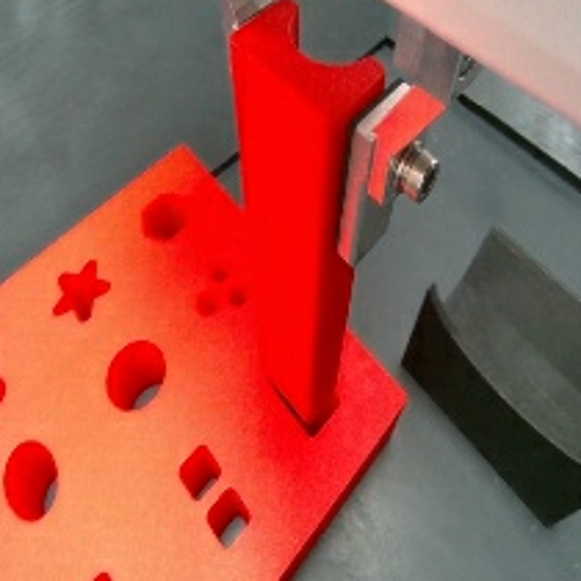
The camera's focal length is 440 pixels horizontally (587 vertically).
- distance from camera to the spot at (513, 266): 32.7 centimeters.
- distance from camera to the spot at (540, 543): 27.3 centimeters.
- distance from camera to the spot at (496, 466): 28.9 centimeters.
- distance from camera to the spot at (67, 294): 28.7 centimeters.
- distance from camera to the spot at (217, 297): 28.9 centimeters.
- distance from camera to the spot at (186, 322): 28.0 centimeters.
